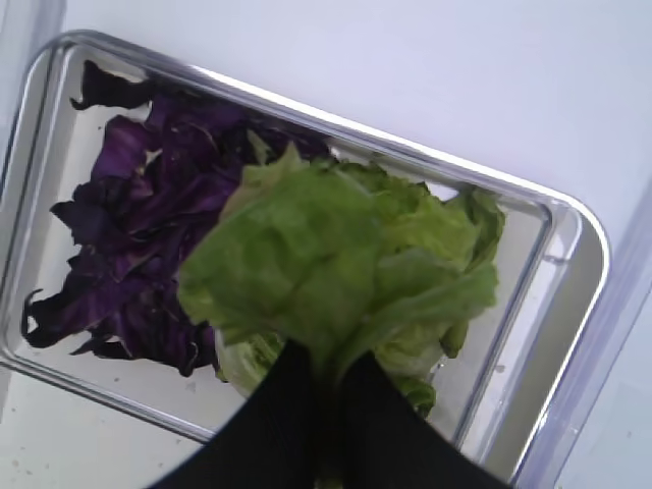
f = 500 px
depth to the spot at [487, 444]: 9.4in
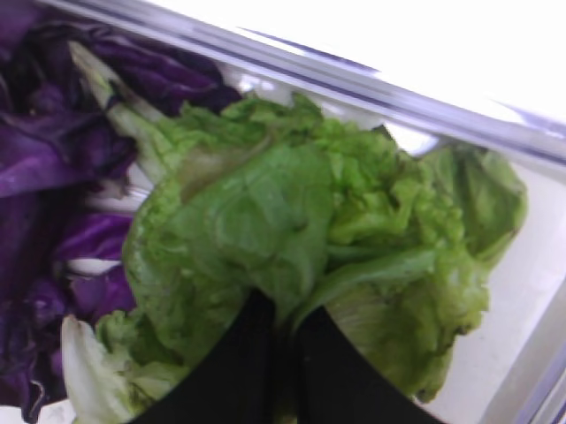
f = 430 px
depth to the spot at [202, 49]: 4.3in
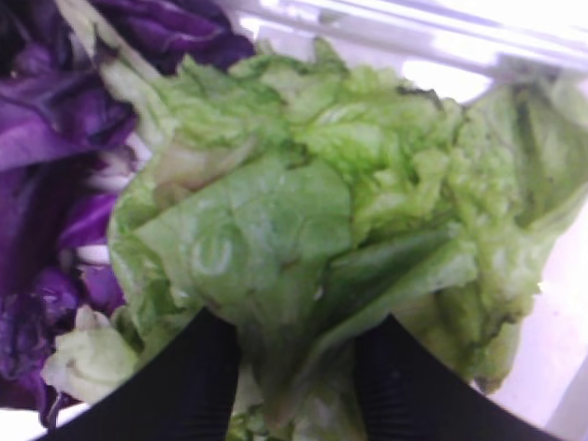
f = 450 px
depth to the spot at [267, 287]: 3.4in
